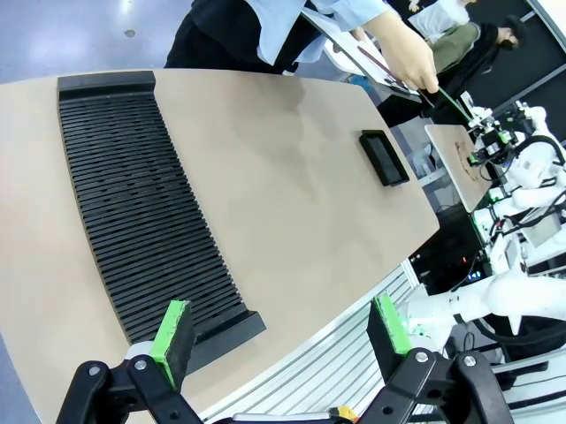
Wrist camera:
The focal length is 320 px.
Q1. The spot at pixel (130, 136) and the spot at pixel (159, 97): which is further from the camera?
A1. Ranking the spot at pixel (130, 136) and the spot at pixel (159, 97) by depth, the farther comes out as the spot at pixel (159, 97).

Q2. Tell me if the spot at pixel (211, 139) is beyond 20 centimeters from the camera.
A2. Yep

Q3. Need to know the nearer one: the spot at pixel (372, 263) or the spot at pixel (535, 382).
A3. Between the spot at pixel (372, 263) and the spot at pixel (535, 382), the lens is nearest to the spot at pixel (372, 263).

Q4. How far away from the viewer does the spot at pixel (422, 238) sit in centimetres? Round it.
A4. The image puts the spot at pixel (422, 238) at a depth of 93 centimeters.

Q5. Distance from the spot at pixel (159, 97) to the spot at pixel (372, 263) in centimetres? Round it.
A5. The 3D distance between the spot at pixel (372, 263) and the spot at pixel (159, 97) comes to 59 centimeters.

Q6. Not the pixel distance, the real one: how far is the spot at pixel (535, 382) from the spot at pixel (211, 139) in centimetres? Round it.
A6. Between the spot at pixel (535, 382) and the spot at pixel (211, 139), the distance is 315 centimeters.

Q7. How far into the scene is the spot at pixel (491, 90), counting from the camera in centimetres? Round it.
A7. Seen from the camera, the spot at pixel (491, 90) lies at a depth of 349 centimeters.

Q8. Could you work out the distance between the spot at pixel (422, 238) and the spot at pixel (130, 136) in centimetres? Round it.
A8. The vector from the spot at pixel (422, 238) to the spot at pixel (130, 136) has a length of 84 centimeters.

